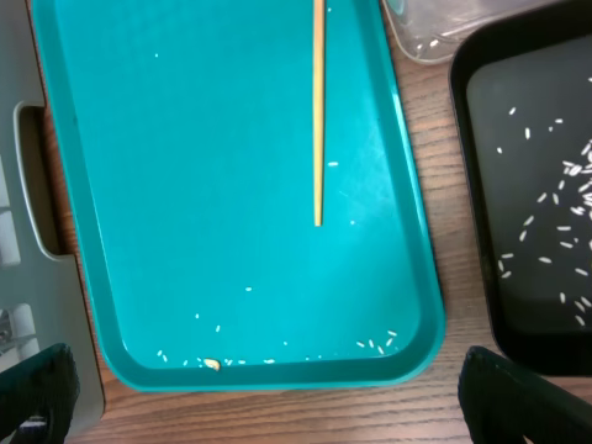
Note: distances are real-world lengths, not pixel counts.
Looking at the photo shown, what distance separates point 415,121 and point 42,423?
0.25 metres

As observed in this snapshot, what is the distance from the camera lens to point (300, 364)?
1.004ft

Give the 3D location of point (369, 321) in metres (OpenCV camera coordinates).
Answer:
(0.051, 0.070, 0.286)

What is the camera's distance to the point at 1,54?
0.35 metres

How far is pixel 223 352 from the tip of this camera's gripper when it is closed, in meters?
0.25

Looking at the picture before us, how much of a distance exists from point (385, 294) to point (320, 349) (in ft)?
0.22

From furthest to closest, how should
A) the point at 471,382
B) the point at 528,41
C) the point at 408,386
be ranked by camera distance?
the point at 408,386 → the point at 528,41 → the point at 471,382

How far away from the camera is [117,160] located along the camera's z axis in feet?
1.16

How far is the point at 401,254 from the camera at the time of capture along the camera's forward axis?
0.899 ft

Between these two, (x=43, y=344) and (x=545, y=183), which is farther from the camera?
(x=43, y=344)

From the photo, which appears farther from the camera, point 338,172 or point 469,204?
point 338,172

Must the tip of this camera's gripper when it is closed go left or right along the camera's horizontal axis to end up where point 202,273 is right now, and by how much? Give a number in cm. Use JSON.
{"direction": "left", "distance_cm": 7.1}

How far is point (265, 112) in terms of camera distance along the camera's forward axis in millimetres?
299

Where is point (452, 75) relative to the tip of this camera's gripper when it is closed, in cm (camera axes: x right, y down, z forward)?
(9.4, -11.6, 13.4)

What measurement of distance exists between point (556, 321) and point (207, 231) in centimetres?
24.4

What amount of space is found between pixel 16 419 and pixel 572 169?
276mm

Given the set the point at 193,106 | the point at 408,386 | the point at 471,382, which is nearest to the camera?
the point at 471,382

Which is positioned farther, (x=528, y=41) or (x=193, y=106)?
(x=193, y=106)

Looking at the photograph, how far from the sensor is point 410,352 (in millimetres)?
275

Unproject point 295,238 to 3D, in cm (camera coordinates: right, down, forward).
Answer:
(-0.1, 1.2, 29.9)

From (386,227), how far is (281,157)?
0.09 metres

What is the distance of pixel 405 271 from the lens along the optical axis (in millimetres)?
275

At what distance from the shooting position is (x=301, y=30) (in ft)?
0.94

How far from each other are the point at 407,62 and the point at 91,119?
0.917ft

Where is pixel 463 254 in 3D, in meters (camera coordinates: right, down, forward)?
(0.106, 0.021, 0.262)

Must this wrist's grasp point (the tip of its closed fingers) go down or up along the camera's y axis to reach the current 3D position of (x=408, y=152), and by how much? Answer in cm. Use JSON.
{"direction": "up", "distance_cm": 7.8}

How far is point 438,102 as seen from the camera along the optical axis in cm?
26.0
